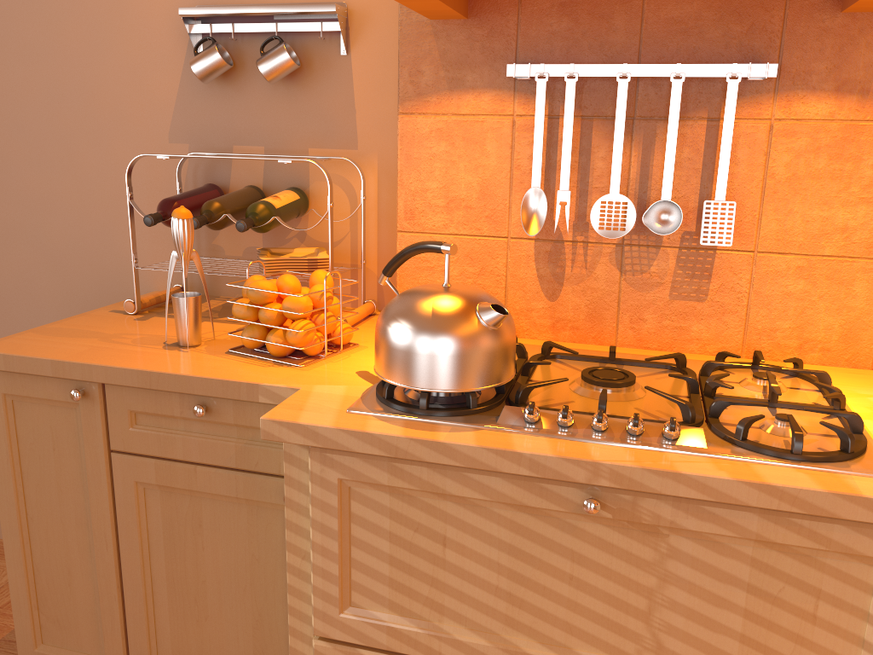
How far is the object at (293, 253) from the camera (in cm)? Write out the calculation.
Endpoints: (257, 253), (328, 252)
Actual span ≈ 16.5 cm
Apparent span = sqrt((328 - 257)^2 + (253 - 252)^2) = 71 px
Focal length ≈ 760 px
Depth = focal length * actual span / apparent span = 760 * 16.5 / 71 = 176.6 cm
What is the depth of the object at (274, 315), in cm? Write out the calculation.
Endpoints: (258, 318), (287, 318)
Actual span ≈ 5.7 cm
Apparent span = 287 - 258 = 29 px
Depth = focal length * actual span / apparent span = 760 * 5.7 / 29 = 149.4 cm
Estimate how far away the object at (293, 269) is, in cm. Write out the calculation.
Endpoints: (249, 269), (326, 269)
Actual span ≈ 18.0 cm
Apparent span = 326 - 249 = 77 px
Depth = focal length * actual span / apparent span = 760 * 18.0 / 77 = 177.7 cm
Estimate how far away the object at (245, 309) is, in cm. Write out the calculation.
Endpoints: (231, 310), (259, 309)
Actual span ≈ 5.5 cm
Apparent span = sqrt((259 - 231)^2 + (310 - 309)^2) = 28 px
Depth = focal length * actual span / apparent span = 760 * 5.5 / 28 = 149.3 cm
